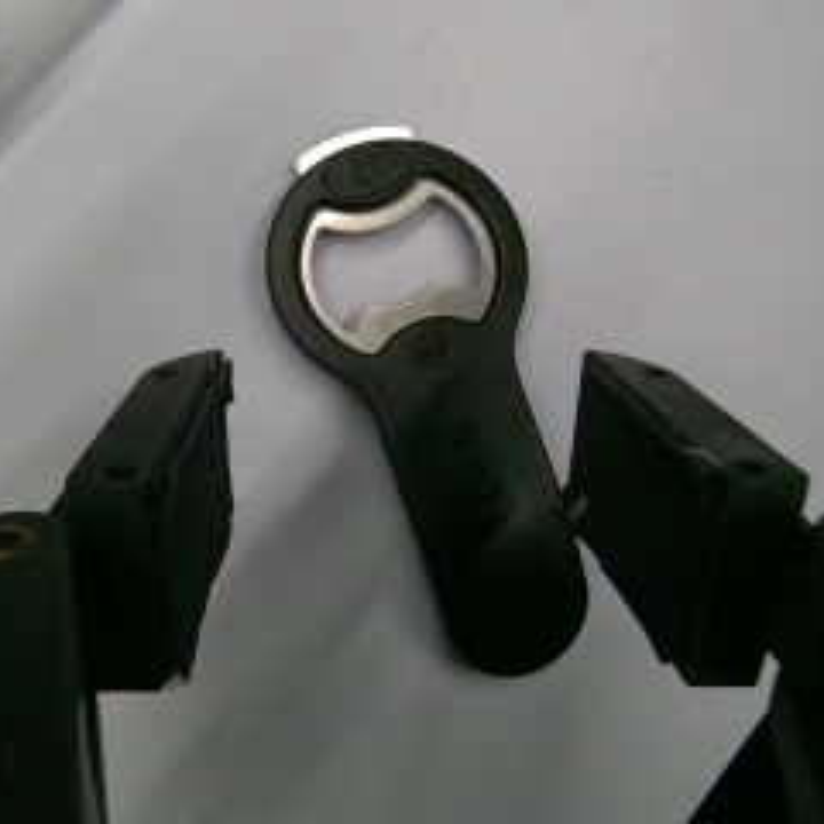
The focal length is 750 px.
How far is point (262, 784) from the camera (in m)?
0.129
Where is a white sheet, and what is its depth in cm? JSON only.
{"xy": [743, 169], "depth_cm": 14.6}
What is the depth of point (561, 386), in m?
0.140
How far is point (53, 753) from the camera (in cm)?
5.0
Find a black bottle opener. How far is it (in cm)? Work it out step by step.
Location: (437, 448)
Edges: (375, 143), (468, 663)
Size in pixels = sqrt((468 - 375)^2 + (663 - 143)^2) = 528 px
Physical size ≈ 9.3 cm
Depth = focal length * physical size / size in pixels = 750 * 9.3 / 528 = 13.2 cm
